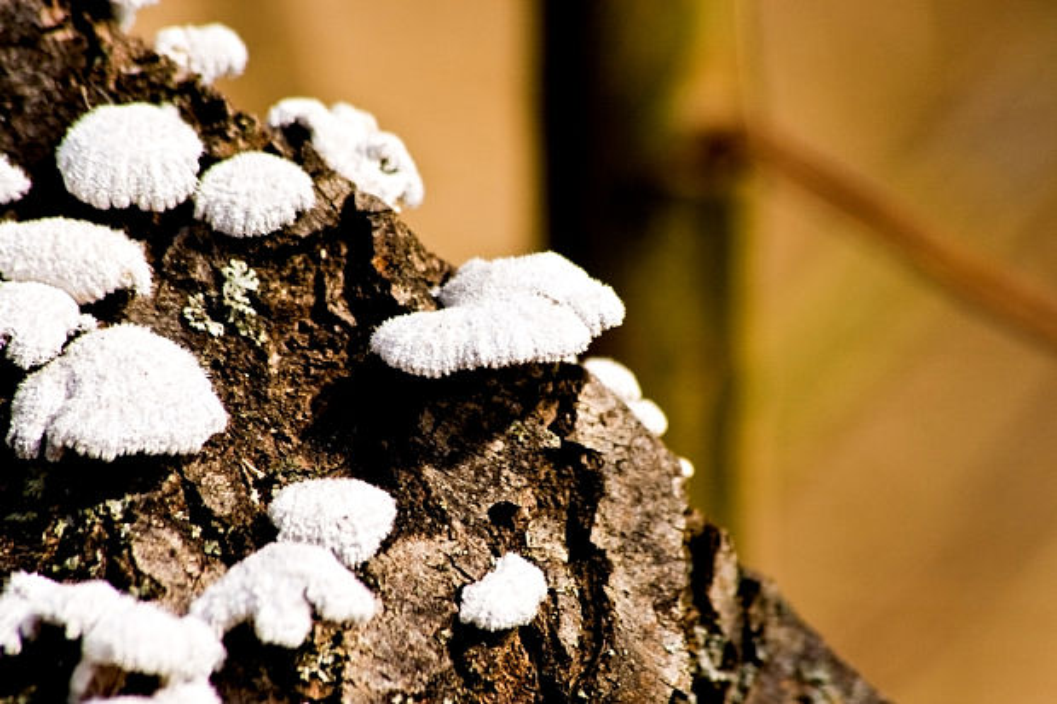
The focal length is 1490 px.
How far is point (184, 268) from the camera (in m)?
0.159
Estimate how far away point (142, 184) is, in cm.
15.4
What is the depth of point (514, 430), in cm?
15.7
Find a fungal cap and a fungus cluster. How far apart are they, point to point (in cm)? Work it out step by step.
Fungal cap: pixel (116, 399), depth ≈ 14.1 cm
Fungus cluster: pixel (502, 317), depth ≈ 14.5 cm
Difference across the image ≈ 3.7 cm
Depth difference = 14.5 - 14.1 = 0.4 cm
Total distance = sqrt(difference across the image^2 + depth difference^2) = sqrt(3.7^2 + 0.4^2) = 3.7 cm
